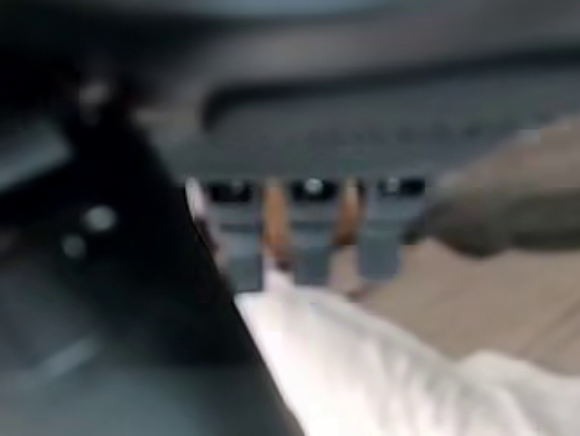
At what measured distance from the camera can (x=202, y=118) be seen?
0.249 feet

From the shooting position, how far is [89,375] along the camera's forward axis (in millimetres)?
62

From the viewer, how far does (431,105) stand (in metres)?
0.075

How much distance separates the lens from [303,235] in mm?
152

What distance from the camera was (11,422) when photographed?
0.061m

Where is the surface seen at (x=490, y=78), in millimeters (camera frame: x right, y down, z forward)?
(25, -17, 69)

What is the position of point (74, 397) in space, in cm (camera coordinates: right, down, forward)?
(-2.5, 2.1, 6.2)

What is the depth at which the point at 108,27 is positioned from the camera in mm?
58

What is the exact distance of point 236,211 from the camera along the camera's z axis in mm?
139

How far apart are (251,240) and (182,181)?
0.037 meters

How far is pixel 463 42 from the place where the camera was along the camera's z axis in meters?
0.063

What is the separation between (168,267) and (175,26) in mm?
27

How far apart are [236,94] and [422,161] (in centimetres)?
4.1

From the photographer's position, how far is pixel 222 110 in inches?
2.93

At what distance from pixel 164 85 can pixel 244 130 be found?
0.021m

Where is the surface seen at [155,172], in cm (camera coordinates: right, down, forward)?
(-1.7, -0.6, 7.2)
